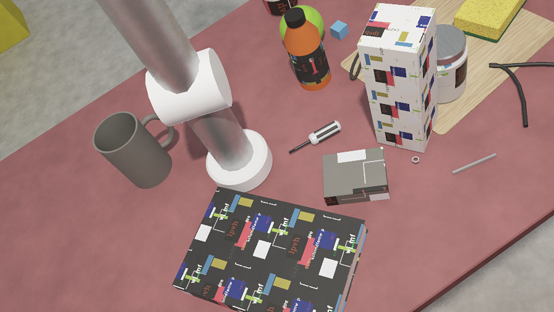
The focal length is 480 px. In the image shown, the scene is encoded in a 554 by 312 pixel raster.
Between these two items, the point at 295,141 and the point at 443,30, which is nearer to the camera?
the point at 443,30

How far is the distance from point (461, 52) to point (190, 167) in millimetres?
445

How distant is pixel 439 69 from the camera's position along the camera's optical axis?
0.653 meters

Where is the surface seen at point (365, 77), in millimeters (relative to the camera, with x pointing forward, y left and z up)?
(593, -109, 96)

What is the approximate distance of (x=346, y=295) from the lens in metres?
0.611

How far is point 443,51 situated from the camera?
64.3 cm

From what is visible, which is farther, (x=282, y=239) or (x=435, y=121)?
(x=435, y=121)

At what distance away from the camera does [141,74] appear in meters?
0.953

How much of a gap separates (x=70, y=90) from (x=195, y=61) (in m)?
2.194

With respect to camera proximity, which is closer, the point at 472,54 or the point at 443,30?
the point at 443,30

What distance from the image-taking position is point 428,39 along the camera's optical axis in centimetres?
55.0

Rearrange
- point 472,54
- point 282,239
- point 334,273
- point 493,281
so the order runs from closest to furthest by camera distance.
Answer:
point 334,273
point 282,239
point 472,54
point 493,281

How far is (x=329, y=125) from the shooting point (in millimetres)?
735

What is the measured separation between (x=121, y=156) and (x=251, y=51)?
324 mm

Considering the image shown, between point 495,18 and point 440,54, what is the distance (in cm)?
16.0

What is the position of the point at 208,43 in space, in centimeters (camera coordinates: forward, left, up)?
(94.4, 13.3, 21.9)

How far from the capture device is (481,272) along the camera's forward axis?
1469mm

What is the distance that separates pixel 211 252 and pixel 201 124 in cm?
17.9

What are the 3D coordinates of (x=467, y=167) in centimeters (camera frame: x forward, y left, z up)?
(65.1, -25.7, -1.5)

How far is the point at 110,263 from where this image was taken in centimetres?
74.0

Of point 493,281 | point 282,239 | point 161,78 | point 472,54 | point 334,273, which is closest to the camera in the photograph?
point 161,78

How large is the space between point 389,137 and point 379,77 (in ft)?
0.431

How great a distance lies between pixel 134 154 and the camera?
0.724 meters
